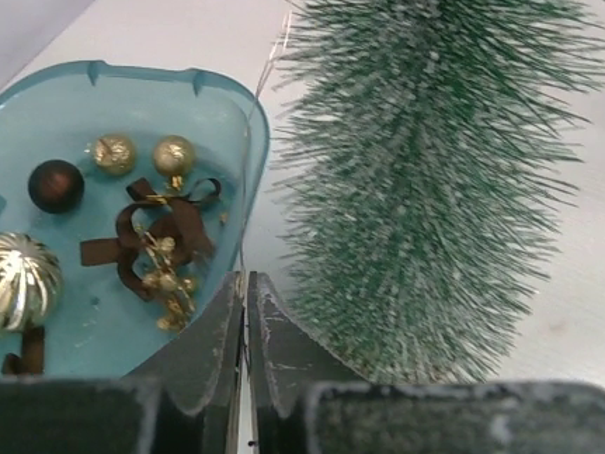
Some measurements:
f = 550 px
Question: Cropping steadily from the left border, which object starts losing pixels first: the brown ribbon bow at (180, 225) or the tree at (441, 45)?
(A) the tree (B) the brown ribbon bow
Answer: B

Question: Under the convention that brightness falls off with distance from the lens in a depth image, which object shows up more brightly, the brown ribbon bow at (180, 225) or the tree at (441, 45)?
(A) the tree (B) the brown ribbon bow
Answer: A

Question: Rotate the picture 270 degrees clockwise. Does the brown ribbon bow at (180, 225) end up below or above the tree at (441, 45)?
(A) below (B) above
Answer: A

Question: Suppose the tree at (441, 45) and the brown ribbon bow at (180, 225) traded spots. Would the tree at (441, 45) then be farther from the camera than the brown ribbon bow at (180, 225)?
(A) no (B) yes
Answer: B

